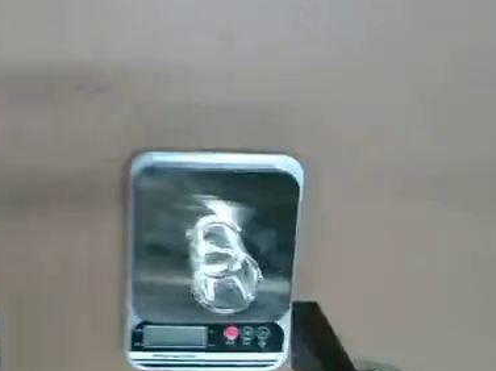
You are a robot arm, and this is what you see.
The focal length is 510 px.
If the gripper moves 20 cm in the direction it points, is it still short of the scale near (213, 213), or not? yes
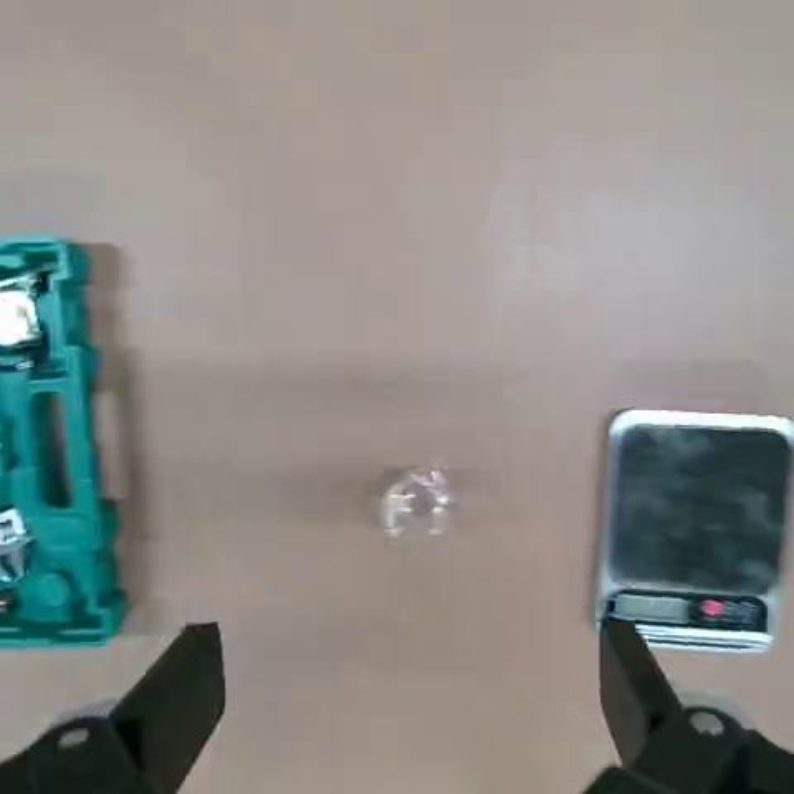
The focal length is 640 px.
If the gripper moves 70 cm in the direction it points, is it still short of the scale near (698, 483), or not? no
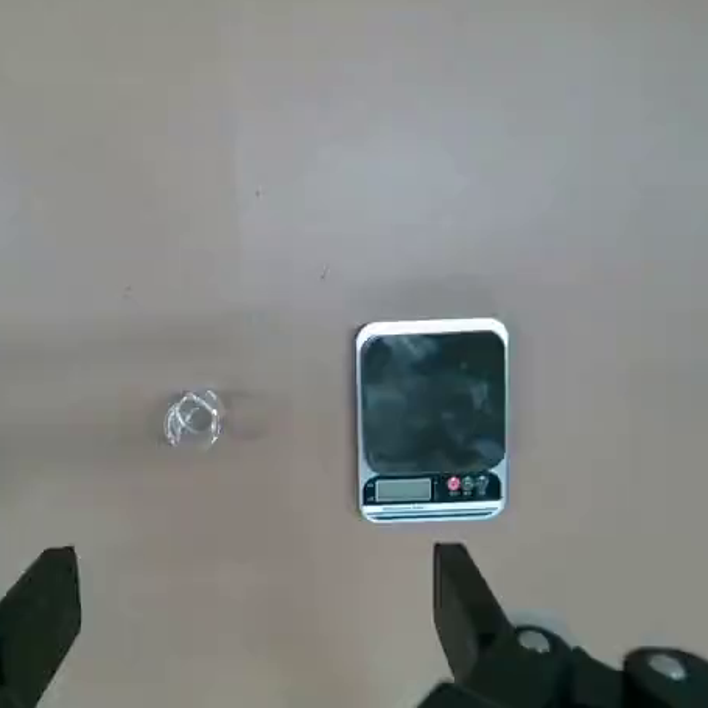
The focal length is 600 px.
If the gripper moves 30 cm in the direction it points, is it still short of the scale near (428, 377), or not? yes
